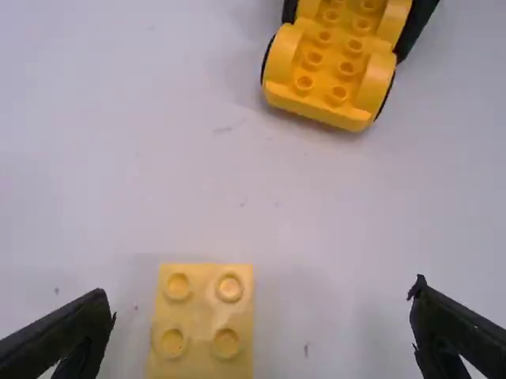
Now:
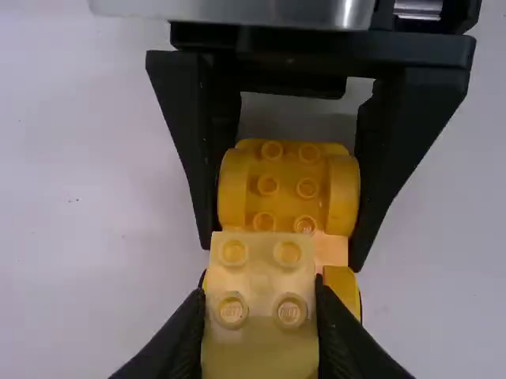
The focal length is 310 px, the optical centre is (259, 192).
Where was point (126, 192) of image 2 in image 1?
[196, 34]
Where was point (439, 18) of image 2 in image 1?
out of view
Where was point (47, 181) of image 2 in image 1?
[132, 14]
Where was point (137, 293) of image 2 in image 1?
[190, 98]
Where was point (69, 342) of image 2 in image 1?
[124, 118]
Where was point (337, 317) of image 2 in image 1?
on the gripper
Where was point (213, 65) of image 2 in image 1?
out of view
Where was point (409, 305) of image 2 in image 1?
[420, 156]
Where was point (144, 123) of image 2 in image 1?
out of view
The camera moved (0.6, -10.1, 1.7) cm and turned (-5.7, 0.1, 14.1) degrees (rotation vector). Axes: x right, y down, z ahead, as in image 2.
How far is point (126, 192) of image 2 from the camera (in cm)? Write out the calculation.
In image 1: (196, 34)
Lens distortion: small
Without the rotation = (196, 34) rotated by (5.7, -0.1, -14.1) degrees = (149, 15)
Shift in y = 15 − 192 = -177 px
Pixels from centre = 15 − 192 = -177 px
Depth = (focal length × move down − pixels from centre × move ahead) ÷ shift = (310 × (-10.1) − (-177) × 1.7) ÷ (-177) = (-3131 − (-300.9)) ÷ (-177) = -2830.1 ÷ (-177) = 16.0 cm
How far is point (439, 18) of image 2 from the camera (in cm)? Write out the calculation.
In image 1: out of view, so can't triangulate
Estimated depth ≈ 9.5 cm
